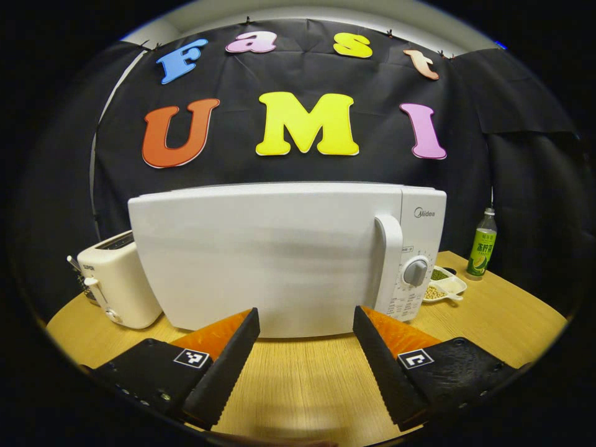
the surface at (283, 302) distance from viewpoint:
22.1 centimeters.
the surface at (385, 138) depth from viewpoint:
61.3 centimeters.
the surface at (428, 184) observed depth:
64.0 centimeters.
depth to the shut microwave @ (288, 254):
20.3 centimeters.
